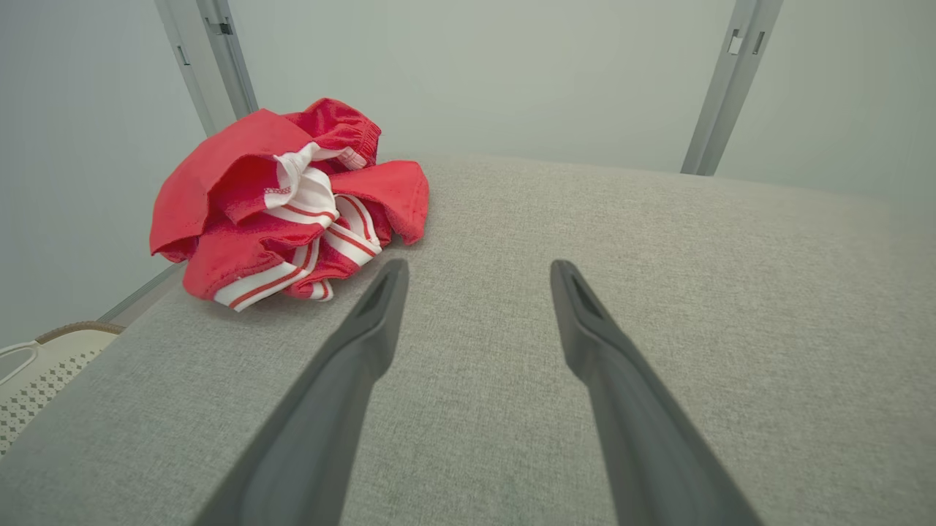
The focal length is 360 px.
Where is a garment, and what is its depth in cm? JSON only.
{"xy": [281, 210], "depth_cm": 23.4}
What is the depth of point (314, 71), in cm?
76.7
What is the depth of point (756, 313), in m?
0.229
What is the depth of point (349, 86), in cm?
76.9
